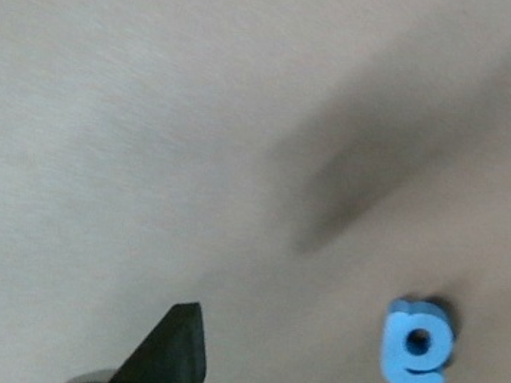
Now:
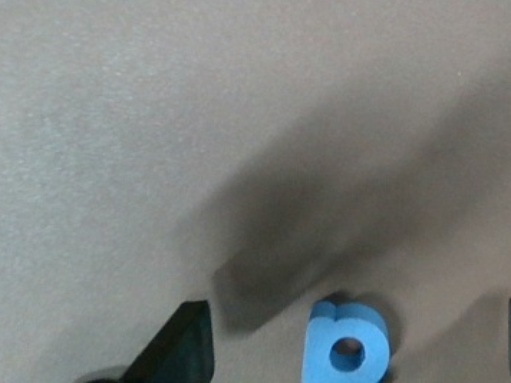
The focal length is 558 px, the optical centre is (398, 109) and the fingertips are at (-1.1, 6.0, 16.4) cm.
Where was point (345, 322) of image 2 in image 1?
[416, 317]
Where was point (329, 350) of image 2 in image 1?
[403, 339]
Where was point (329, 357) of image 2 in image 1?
[403, 344]
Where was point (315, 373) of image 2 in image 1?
[392, 357]
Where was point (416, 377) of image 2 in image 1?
[479, 348]
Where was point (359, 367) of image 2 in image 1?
[427, 352]
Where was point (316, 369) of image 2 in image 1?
[393, 354]
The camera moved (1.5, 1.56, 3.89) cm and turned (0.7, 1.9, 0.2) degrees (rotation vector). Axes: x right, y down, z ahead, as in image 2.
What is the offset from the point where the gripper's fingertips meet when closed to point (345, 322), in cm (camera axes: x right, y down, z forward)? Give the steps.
Same point in image 1: (416, 317)
Lens distortion: small
Without the rotation = (416, 317) rotated by (-0.7, -1.9, -0.2) degrees = (398, 325)
Disparity in x = 398 - 345 = 53 px
Pixels from centre = 398 - 398 = 0 px
Depth = (focal length · move right - pixels from centre · move ahead) / disparity = (558 · 1.5 - 0 · 3.89) / 53 = (837 - 0) / 53 = 837 / 53 = 15.8 cm
Right of the camera = (x - centre x) · depth / focal length = (345 - 398) · 15.8 / 558 = -1.5 cm
Down from the camera = (y - centre y) · depth / focal length = (322 - 109) · 15.8 / 558 = 6.0 cm
From the fingertips = (right, down, depth) - fingertips = (-1.5, 6.0, 15.8) - (-1.1, 6.0, 16.4) = (-0.4, 0.0, -0.6) cm
Would closing now pinch that exact spot? yes
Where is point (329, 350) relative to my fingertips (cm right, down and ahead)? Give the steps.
Same point in image 1: (403, 339)
Lens distortion: small
Without the rotation = (403, 339) rotated by (-0.7, -1.9, -0.2) degrees = (385, 347)
Disparity in x = 385 - 329 = 56 px
Pixels from centre = 385 - 398 = -13 px
Depth = (focal length · move right - pixels from centre · move ahead) / disparity = (558 · 1.5 - (-13) · 3.89) / 56 = (837 - (-50.57)) / 56 = 887.57 / 56 = 15.8 cm
Right of the camera = (x - centre x) · depth / focal length = (329 - 398) · 15.8 / 558 = -2.0 cm
Down from the camera = (y - centre y) · depth / focal length = (350 - 109) · 15.8 / 558 = 6.8 cm
From the fingertips = (right, down, depth) - fingertips = (-2.0, 6.8, 15.8) - (-1.1, 6.0, 16.4) = (-0.9, 0.8, -0.6) cm
Would closing now pinch that exact spot? yes
